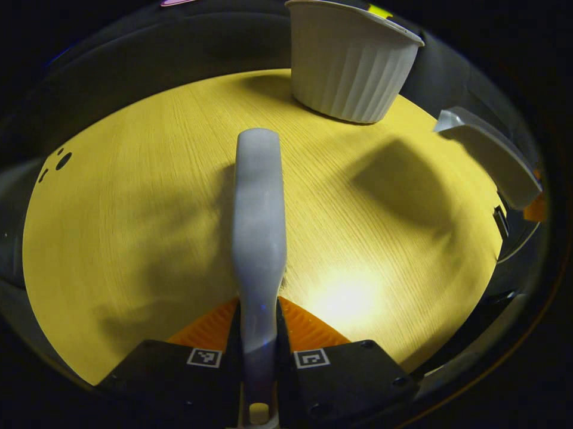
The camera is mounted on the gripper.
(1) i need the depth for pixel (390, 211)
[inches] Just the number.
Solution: 7
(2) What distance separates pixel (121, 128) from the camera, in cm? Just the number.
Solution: 20
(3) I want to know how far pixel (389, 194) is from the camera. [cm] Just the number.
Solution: 19
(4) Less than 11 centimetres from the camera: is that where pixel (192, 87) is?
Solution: No.
